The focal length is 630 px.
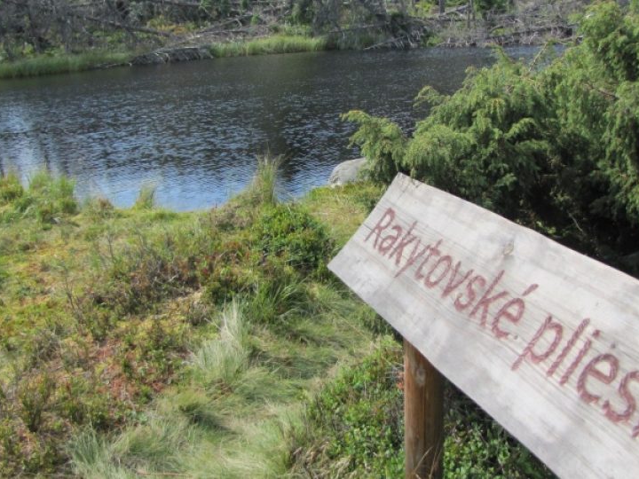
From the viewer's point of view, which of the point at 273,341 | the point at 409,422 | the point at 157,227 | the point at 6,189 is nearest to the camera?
the point at 409,422

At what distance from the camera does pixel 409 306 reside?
82.1 inches

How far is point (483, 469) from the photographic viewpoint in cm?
284

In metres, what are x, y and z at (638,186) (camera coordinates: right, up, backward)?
(1.70, 0.28, -3.31)

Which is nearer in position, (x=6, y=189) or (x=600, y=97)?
(x=600, y=97)

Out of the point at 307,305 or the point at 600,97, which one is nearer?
the point at 600,97

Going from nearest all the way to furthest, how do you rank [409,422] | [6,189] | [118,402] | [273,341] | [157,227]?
1. [409,422]
2. [118,402]
3. [273,341]
4. [157,227]
5. [6,189]

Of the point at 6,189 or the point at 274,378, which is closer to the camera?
the point at 274,378

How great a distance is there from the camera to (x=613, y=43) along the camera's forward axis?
11.9 ft

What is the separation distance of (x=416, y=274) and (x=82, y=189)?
36.8ft

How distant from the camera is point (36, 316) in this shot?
511 cm

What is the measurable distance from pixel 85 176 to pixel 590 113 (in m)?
12.2

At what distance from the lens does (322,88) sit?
2314cm

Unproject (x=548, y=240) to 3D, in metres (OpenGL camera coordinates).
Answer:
(0.66, 0.00, -1.80)

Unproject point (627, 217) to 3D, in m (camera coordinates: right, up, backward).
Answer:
(1.79, 0.13, -3.61)

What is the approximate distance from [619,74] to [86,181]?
11.7 meters

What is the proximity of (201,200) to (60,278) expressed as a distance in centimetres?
582

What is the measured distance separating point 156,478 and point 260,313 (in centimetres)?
167

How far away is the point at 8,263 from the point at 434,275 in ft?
18.1

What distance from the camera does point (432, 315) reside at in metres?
1.99

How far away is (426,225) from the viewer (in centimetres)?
227

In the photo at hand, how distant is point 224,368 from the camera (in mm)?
4079

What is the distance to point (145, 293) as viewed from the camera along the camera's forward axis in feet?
16.8
